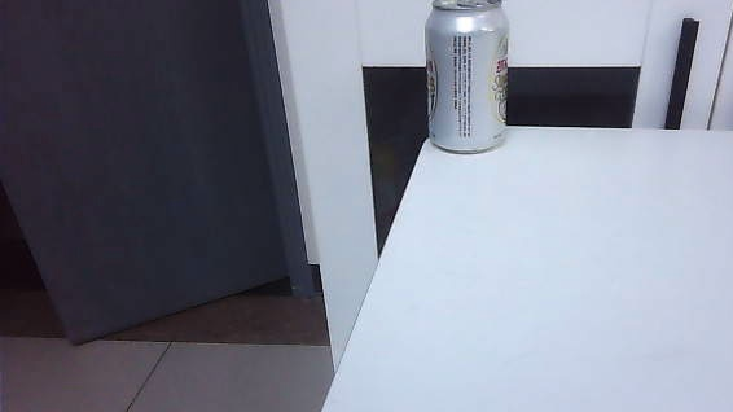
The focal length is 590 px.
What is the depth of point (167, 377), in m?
1.380
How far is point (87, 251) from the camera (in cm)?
137.8
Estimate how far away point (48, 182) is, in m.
1.264
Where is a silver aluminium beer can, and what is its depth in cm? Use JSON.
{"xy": [468, 27], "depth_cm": 43.1}
